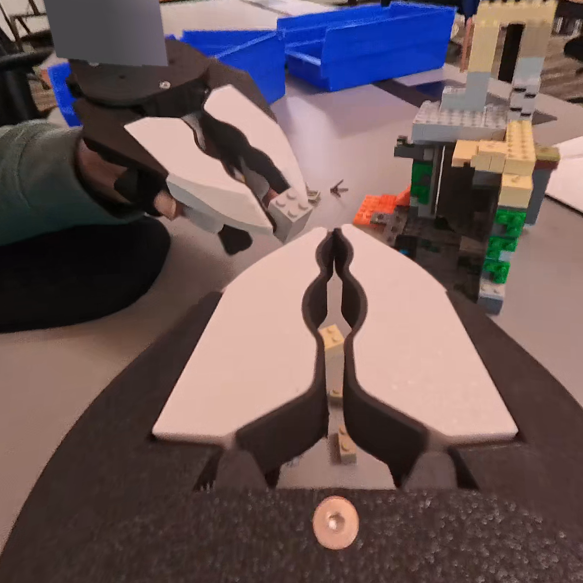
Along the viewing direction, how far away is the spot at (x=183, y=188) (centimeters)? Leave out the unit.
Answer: 18.8
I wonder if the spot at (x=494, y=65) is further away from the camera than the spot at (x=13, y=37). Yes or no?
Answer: No
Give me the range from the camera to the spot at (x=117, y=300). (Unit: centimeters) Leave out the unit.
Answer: 29.7
